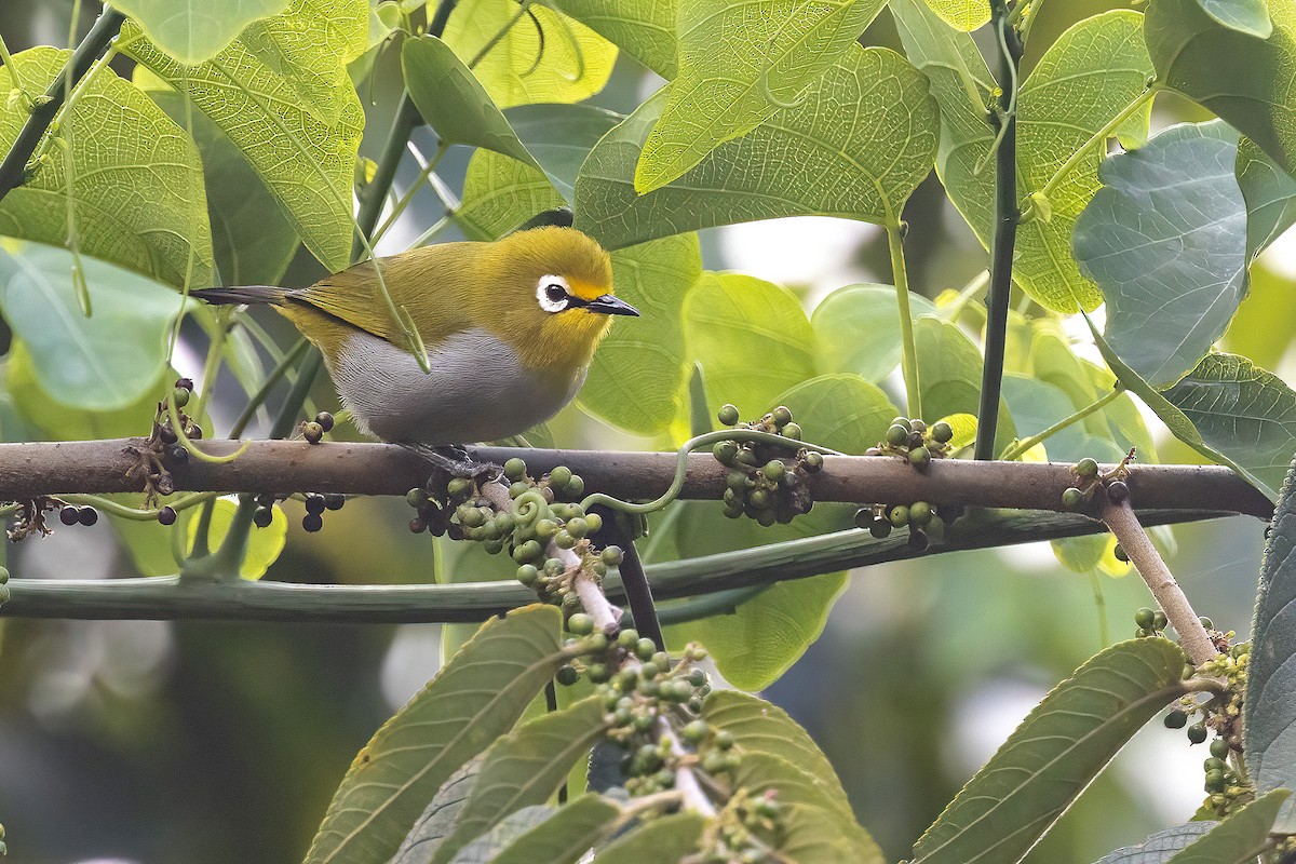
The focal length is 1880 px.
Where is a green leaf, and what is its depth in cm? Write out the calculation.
Position in the image: (778, 158)
Endpoints: (576, 210), (935, 119)
Apparent size = √((935 − 576)² + (210 − 119)²) = 370 px
Physical size ≈ 7.5 cm
Depth = focal length × physical size / apparent size = 1880 × 7.5 / 370 = 38.1 cm
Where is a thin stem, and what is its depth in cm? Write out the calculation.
Position in the image: (905, 320)
Endpoints: (894, 221), (915, 416)
Apparent size = √((915 − 894)² + (416 − 221)²) = 196 px
Physical size ≈ 4.1 cm
Depth = focal length × physical size / apparent size = 1880 × 4.1 / 196 = 39.3 cm
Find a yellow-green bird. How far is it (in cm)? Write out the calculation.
Position in the image: (466, 332)
Endpoints: (193, 293), (636, 312)
Apparent size = √((636 − 193)² + (312 − 293)²) = 443 px
Physical size ≈ 11.8 cm
Depth = focal length × physical size / apparent size = 1880 × 11.8 / 443 = 50.1 cm
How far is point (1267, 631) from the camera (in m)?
0.30
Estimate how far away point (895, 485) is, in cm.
34.9
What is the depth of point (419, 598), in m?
0.37
